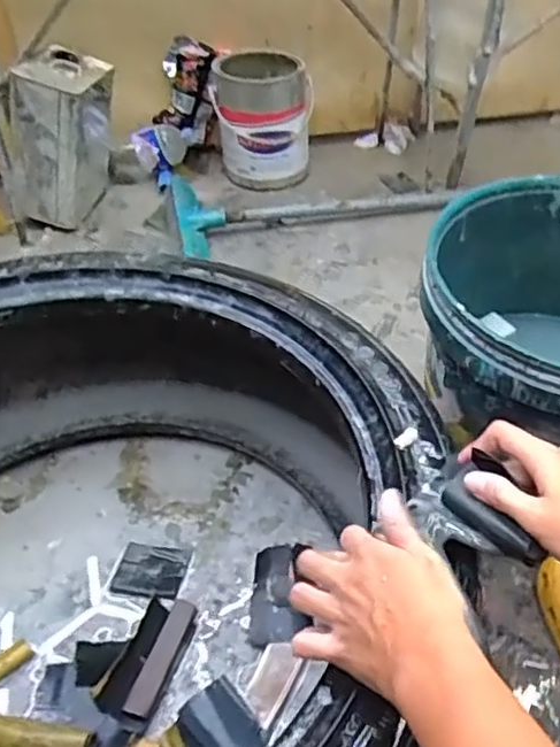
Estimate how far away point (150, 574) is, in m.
0.741
